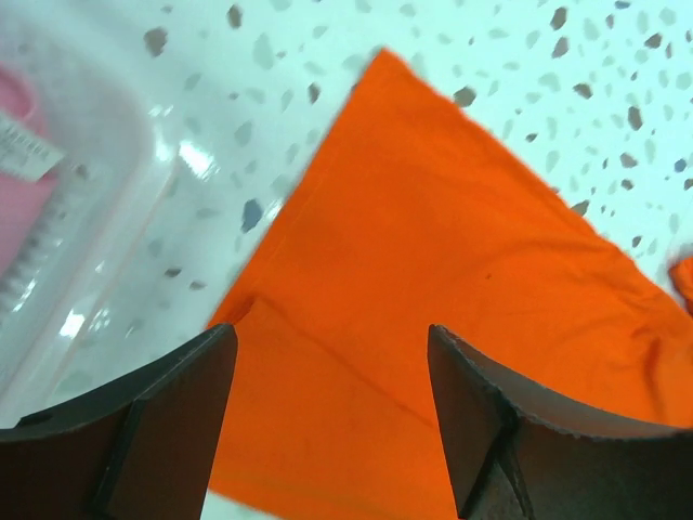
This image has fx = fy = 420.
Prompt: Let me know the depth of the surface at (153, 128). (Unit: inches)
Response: The surface at (153, 128) sits about 9.9 in away.

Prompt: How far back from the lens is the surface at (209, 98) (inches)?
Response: Estimated at 10.2 in.

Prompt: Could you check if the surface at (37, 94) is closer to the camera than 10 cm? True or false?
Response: False

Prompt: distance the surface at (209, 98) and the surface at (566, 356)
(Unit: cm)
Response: Estimated: 34.1 cm.

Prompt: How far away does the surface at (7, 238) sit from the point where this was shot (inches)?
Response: Depth: 8.5 in.

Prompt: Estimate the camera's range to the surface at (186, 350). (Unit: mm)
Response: That's 114 mm.

